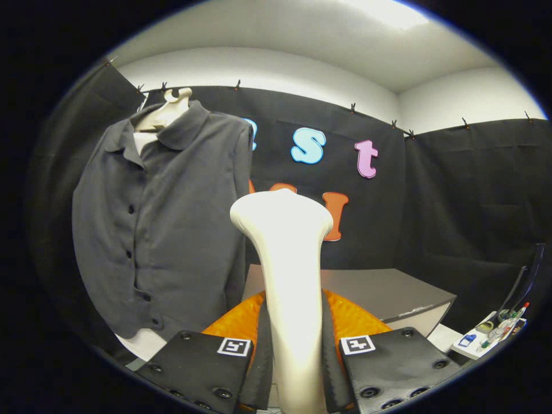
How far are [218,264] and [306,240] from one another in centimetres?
23.2

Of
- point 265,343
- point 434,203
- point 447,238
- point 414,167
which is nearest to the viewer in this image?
point 265,343

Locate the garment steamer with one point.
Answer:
(286, 270)

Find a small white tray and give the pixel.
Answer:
(491, 336)

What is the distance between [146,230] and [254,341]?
322 mm

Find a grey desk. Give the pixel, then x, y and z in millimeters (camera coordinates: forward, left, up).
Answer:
(384, 290), at (408, -295, -266)

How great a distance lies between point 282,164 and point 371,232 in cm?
76.2

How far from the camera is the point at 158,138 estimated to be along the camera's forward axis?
0.953 ft

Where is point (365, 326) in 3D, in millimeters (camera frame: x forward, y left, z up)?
(71, -45, -72)

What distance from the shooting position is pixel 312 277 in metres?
0.111

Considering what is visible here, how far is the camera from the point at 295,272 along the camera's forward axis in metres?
0.110

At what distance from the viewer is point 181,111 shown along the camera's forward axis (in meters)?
0.349

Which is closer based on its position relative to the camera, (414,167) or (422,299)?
(422,299)

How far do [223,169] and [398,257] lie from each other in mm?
1388

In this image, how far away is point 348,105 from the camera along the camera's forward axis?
1184 millimetres

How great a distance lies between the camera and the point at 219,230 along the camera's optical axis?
313mm

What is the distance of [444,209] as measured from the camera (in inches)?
33.92

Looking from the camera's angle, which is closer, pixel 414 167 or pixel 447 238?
pixel 447 238

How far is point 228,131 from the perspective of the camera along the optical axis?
1.143 ft

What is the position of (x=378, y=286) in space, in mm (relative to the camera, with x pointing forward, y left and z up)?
(445, -292, -266)

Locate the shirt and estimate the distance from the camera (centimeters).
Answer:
[160, 224], 29.6 centimeters
